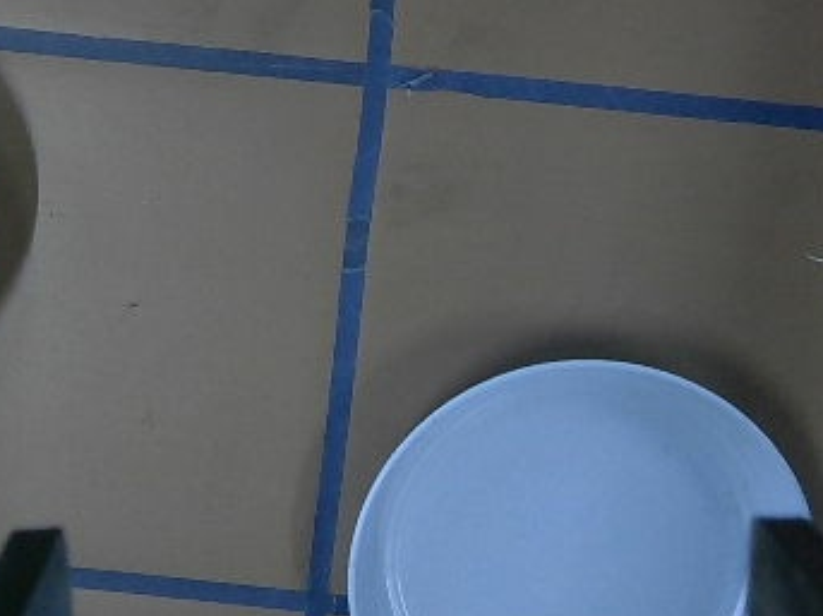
what side of the gripper is the blue plate at (550,547) on, horizontally speaking, in this image? Right
Will the fingertips stop short of the blue plate at (550,547) if the gripper is pushed forward 80 cm? Return a boolean. False
